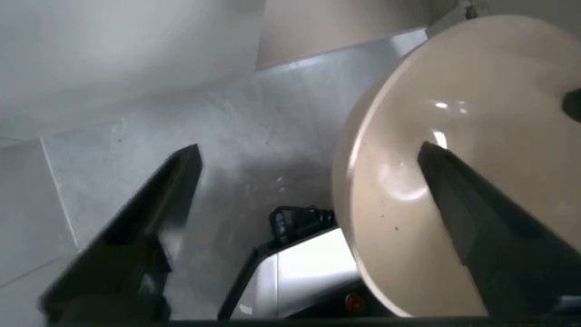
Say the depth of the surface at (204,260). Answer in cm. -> ~63.9 cm
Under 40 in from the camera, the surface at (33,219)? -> Yes
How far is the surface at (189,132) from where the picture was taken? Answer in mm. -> ~619 mm
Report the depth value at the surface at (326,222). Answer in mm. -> ~470 mm
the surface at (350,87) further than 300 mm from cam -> Yes
